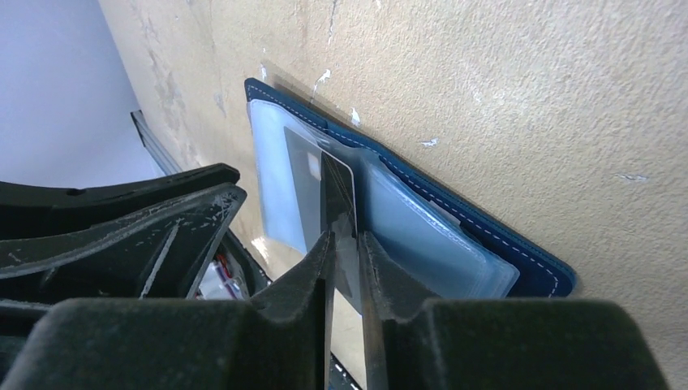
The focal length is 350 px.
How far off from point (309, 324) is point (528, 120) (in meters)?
0.070

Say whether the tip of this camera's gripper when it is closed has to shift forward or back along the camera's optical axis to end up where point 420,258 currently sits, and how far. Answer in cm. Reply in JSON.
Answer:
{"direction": "back", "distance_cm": 2.6}

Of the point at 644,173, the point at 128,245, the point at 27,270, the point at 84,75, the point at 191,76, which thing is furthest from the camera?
the point at 84,75

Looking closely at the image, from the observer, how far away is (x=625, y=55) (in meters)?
0.067

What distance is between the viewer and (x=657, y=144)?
0.069 metres

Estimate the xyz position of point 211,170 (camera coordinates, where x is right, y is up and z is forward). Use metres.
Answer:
(-0.077, 0.017, 0.195)

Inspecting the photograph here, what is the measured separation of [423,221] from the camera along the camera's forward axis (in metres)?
0.115

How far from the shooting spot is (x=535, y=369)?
0.099ft

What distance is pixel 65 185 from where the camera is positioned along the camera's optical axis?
58.2 cm

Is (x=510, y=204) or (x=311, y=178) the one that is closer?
(x=510, y=204)

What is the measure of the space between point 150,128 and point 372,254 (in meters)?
0.548

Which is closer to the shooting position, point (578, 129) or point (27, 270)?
point (578, 129)

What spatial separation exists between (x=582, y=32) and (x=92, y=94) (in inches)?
25.95

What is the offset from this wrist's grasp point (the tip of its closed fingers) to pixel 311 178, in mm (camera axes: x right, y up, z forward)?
(-16, 25, 6)

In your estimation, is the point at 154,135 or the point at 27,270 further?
the point at 154,135

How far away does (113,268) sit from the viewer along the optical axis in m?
0.170

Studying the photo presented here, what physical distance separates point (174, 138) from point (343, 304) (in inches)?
12.57

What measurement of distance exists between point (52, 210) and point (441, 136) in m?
0.184

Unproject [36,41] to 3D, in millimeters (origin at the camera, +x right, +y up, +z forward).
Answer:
(-418, 211, 464)

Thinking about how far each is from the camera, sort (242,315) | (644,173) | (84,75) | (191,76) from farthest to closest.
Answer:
(84,75), (191,76), (644,173), (242,315)

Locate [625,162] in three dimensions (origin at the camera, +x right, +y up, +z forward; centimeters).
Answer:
(5.8, 0.8, 7.4)

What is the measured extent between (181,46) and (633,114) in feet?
0.941

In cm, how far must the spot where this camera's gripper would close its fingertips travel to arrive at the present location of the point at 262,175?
6.7

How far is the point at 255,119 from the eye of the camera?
168mm

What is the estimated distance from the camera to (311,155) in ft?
0.482

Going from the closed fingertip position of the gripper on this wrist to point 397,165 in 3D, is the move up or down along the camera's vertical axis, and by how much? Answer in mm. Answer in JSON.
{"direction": "up", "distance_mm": 28}

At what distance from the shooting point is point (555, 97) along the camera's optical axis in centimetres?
7.9
